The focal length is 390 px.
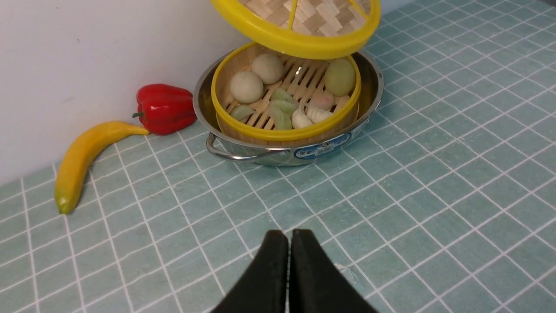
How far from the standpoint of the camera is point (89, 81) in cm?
56.9

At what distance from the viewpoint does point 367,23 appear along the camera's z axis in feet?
1.48

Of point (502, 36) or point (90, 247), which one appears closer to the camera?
point (90, 247)

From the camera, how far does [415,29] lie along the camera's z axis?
0.80m

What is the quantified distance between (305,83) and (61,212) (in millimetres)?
390

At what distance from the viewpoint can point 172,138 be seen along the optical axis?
2.029 ft

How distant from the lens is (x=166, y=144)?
610mm

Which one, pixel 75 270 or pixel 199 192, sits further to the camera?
pixel 199 192

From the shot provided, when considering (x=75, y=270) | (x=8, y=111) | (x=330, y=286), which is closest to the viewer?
(x=330, y=286)

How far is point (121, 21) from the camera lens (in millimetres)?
543

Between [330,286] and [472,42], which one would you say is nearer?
[330,286]

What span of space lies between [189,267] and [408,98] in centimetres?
43.1

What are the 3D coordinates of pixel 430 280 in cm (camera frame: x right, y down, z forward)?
(16.0, 12.7, 41.9)

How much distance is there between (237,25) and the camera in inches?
16.61

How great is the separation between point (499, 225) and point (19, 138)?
0.65 meters

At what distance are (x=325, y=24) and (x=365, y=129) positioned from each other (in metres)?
0.21

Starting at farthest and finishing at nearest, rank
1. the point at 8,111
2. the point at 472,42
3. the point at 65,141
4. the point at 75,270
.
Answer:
the point at 472,42 → the point at 65,141 → the point at 8,111 → the point at 75,270

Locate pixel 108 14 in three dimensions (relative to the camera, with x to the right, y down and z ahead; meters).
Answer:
(-0.230, -0.197, 0.528)

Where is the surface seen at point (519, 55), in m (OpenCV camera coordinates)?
(0.425, -0.189, 0.700)

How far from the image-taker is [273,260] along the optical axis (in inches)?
3.71

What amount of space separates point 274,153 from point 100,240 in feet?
0.80

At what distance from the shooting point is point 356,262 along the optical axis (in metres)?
0.44

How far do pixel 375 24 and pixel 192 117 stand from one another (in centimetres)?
31.4
